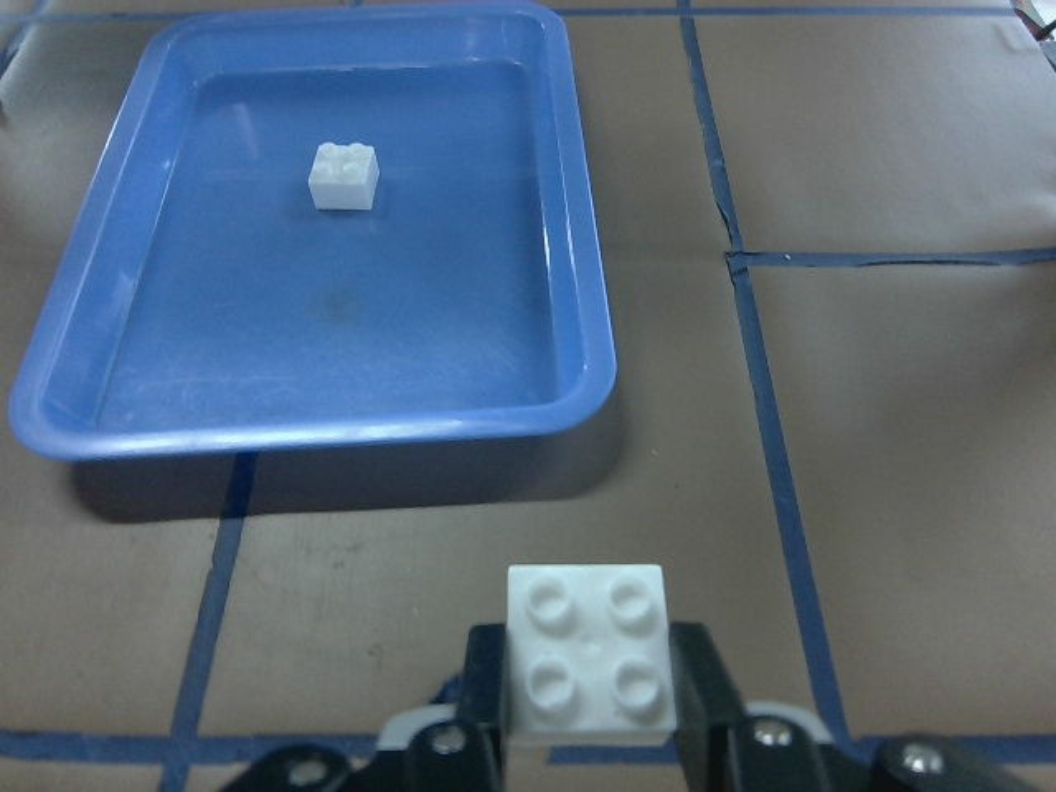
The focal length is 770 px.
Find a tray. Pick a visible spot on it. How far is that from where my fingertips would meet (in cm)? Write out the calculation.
Where the fingertips would meet: at (587, 672), depth ≈ 16.0 cm
Tray: at (221, 314), depth ≈ 39.2 cm
Forward = object depth - fingertip depth = 39.2 - 16.0 = 23.2 cm
Right of the fingertips ≈ -17.0 cm
Down from the fingertips ≈ -9.9 cm
Total distance = √(forward² + right² + down²) = √(23.2² + (-17.0)² + (-9.9)²) = 30.4 cm
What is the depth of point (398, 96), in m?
0.50
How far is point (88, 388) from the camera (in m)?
0.36
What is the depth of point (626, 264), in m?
0.41
